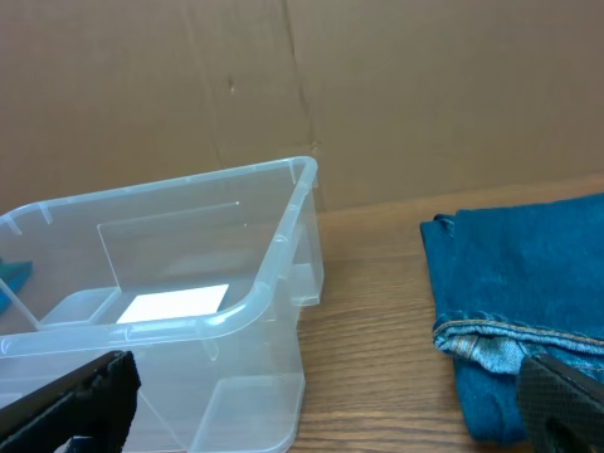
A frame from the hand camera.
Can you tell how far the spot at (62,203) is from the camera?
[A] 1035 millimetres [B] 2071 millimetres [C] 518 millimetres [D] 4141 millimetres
C
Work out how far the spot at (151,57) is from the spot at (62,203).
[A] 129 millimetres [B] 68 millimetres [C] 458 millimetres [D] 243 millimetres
D
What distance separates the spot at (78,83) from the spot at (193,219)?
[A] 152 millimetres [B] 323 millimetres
B
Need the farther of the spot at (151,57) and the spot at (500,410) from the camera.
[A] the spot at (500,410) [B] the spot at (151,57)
B
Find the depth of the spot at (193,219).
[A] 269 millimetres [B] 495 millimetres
B
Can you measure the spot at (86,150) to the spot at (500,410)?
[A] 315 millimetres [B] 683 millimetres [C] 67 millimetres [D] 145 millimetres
B
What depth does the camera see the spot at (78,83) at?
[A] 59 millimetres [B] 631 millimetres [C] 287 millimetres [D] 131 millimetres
B
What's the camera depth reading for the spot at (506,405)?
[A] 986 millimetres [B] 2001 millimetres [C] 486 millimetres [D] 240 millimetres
D
